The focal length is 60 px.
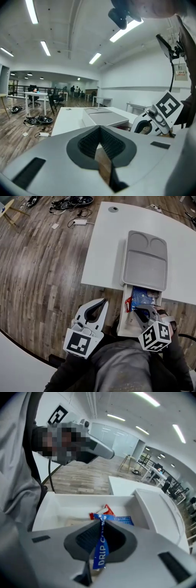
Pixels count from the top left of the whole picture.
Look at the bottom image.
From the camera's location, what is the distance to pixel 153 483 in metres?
2.280

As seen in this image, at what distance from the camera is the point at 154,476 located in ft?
6.679

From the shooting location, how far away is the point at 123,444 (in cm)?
391.9

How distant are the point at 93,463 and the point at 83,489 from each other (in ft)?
5.041

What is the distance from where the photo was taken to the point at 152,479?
2378mm

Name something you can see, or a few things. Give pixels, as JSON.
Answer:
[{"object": "small red packet", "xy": [108, 511]}]

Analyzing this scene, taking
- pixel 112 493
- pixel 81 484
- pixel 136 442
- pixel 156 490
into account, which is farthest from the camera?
pixel 136 442

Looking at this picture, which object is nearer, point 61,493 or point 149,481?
point 61,493

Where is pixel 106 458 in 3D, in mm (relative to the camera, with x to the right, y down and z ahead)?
(20, -76, 126)

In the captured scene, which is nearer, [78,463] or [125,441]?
[78,463]

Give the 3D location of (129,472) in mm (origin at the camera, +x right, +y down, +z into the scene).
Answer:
(1531, -873, 2480)

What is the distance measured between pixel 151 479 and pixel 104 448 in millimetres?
3751

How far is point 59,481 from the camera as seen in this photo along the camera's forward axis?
129.2 centimetres

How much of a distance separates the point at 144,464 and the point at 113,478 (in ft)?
20.280

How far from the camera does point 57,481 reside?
50.45 inches

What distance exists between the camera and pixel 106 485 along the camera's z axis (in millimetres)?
1483

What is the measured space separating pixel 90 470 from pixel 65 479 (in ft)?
2.750

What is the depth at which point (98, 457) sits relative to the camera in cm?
304.2
